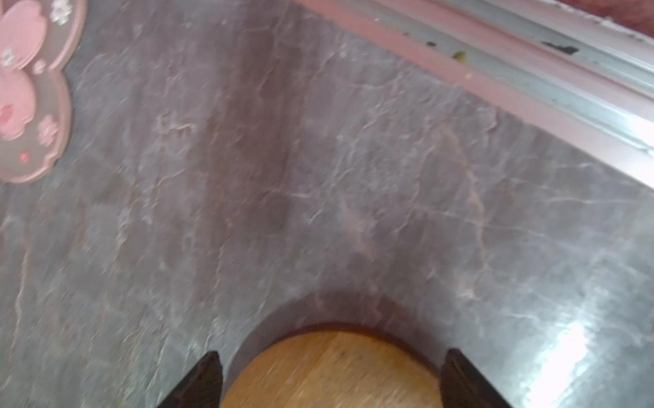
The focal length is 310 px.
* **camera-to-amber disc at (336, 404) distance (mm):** 123
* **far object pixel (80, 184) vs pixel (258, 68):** pixel (80, 184)
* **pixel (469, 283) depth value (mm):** 121
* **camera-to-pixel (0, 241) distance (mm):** 181
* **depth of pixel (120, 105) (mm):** 164
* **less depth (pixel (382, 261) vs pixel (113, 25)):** pixel (382, 261)
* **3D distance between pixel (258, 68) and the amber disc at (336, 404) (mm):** 138
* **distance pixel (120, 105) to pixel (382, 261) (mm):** 153
